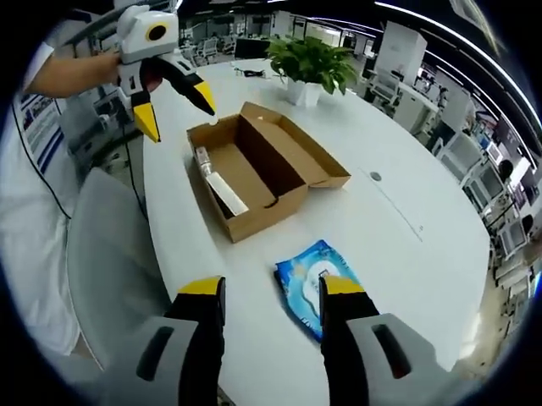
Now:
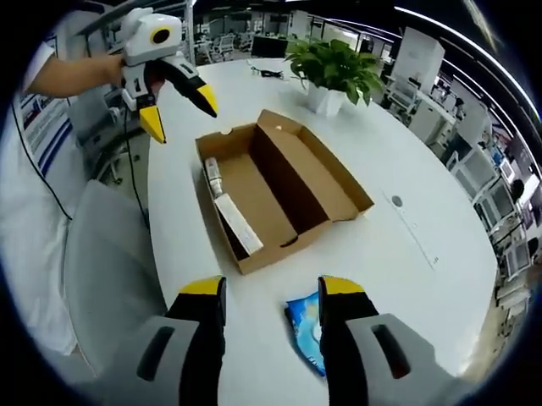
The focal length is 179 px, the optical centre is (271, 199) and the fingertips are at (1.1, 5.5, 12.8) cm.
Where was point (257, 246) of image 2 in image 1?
[243, 210]
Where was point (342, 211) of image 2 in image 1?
[317, 177]
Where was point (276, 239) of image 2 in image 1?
[259, 203]
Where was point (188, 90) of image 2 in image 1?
[185, 87]
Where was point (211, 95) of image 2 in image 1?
[208, 93]
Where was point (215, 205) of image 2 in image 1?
[206, 181]
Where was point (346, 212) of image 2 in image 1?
[320, 178]
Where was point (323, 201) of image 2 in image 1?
[300, 172]
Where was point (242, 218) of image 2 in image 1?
[230, 190]
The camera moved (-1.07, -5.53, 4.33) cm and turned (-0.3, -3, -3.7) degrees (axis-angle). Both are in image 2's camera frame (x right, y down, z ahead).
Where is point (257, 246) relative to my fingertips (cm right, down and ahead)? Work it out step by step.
Same point in image 1: (243, 210)
Lens distortion: small
With the camera's turn undone = (243, 210) rotated by (0.3, 3, 3.7) degrees = (252, 207)
Parallax in y = 207 − 246 = -39 px
Pixels from centre = 207 − 199 = 8 px
Depth = (focal length × move down − pixels from centre × move ahead) ÷ parallax = (179 × (-5.53) − 8 × 4.33) ÷ (-39) = (-989.87 − 34.64) ÷ (-39) = -1024.51 ÷ (-39) = 26.3 cm
Right of the camera ≈ -2.2 cm
Down from the camera ≈ 7.0 cm
From the fingertips = (right, down, depth) − fingertips = (-2.2, 7.0, 26.3) − (1.1, 5.5, 12.8) = (-3.3, 1.5, 13.5) cm
Between the fingers? no
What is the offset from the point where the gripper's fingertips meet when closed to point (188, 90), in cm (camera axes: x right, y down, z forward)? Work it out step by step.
Same point in image 1: (185, 87)
Lens distortion: too large to triangulate
Depth ≈ 18.5 cm
Right of the camera ≈ -11.1 cm
Down from the camera ≈ -14.6 cm
From the fingertips = (right, down, depth) − fingertips = (-11.1, -14.6, 18.5) − (1.1, 5.5, 12.8) = (-12.2, -20.1, 5.7) cm
Between the fingers? no
